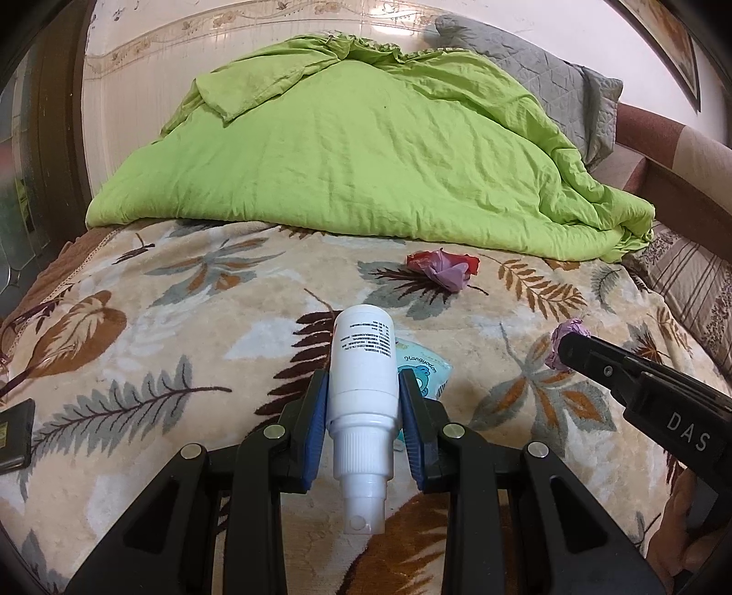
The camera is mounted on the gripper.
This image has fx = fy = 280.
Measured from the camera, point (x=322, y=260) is 32.9 centimeters away.
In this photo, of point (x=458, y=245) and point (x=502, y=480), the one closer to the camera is point (x=502, y=480).
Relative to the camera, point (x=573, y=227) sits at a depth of 44.5 centimeters.
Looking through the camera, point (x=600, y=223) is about 43.9 centimeters away.
